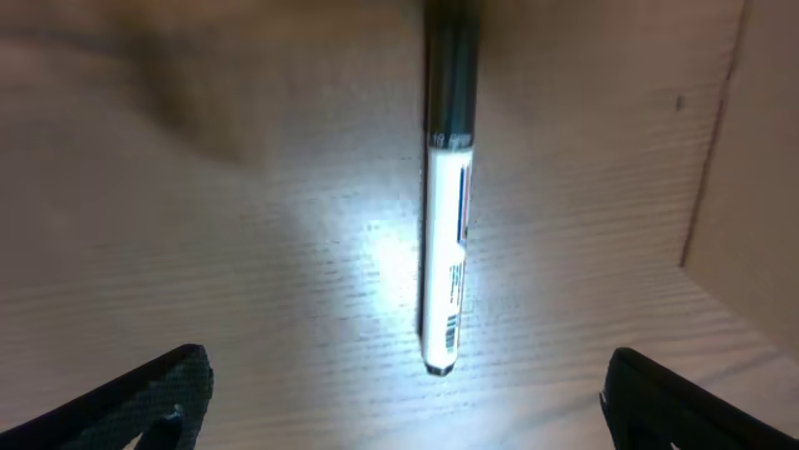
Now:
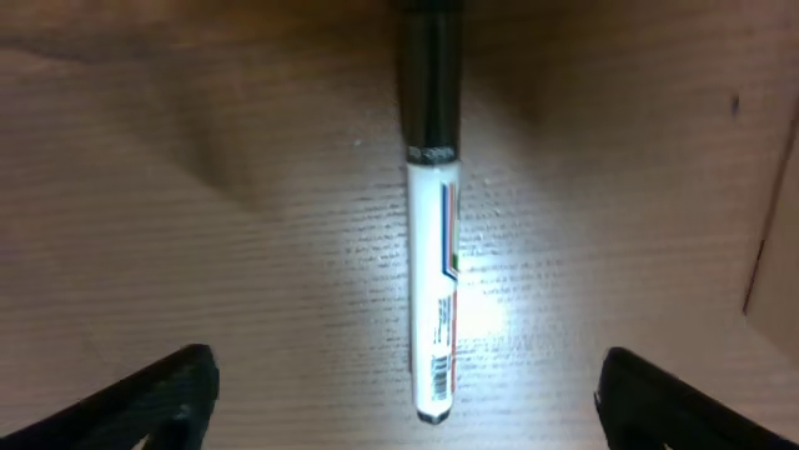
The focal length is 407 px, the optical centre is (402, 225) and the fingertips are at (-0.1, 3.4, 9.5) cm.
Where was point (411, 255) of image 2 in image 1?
[426, 228]
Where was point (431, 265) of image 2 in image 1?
[446, 236]
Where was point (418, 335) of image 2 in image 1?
[432, 298]
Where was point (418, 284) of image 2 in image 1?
[433, 252]
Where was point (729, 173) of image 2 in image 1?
[673, 154]
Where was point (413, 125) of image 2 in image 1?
[438, 116]
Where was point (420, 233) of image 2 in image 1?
[437, 208]
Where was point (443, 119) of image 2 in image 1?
[463, 112]
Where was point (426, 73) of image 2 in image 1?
[449, 73]
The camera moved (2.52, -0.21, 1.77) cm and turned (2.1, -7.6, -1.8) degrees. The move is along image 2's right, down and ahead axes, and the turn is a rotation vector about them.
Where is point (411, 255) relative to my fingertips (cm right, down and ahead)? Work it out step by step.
Match in image 1: (426, 228)
Lens distortion: small
Without the rotation = (426, 228) rotated by (-2.1, 7.6, 1.8) degrees = (481, 245)
Disparity in x = 481 - 411 = 70 px
Pixels from centre = 481 - 402 = 79 px
Depth = (focal length * move right - pixels from centre * move ahead) / disparity = (407 * 2.52 - 79 * 1.77) / 70 = (1025.64 - 139.83) / 70 = 885.81 / 70 = 12.7 cm
Right of the camera = (x - centre x) * depth / focal length = (411 - 402) * 12.7 / 407 = 0.3 cm
Down from the camera = (y - centre y) * depth / focal length = (255 - 225) * 12.7 / 407 = 0.9 cm
From the fingertips = (right, down, depth) - fingertips = (0.3, 0.9, 12.7) - (-0.1, 3.4, 9.5) = (0.4, -2.5, 3.2) cm
Is that point where the fingertips would close? no
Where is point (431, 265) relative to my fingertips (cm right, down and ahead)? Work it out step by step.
Match in image 1: (446, 236)
Lens distortion: small
Without the rotation = (446, 236) rotated by (-2.1, 7.6, 1.8) degrees = (501, 254)
Disparity in x = 501 - 431 = 70 px
Pixels from centre = 501 - 402 = 99 px
Depth = (focal length * move right - pixels from centre * move ahead) / disparity = (407 * 2.52 - 99 * 1.77) / 70 = (1025.64 - 175.23) / 70 = 850.41 / 70 = 12.1 cm
Right of the camera = (x - centre x) * depth / focal length = (431 - 402) * 12.1 / 407 = 0.9 cm
Down from the camera = (y - centre y) * depth / focal length = (265 - 225) * 12.1 / 407 = 1.2 cm
From the fingertips = (right, down, depth) - fingertips = (0.9, 1.2, 12.1) - (-0.1, 3.4, 9.5) = (1.0, -2.2, 2.6) cm
Is that point where the fingertips would close? no
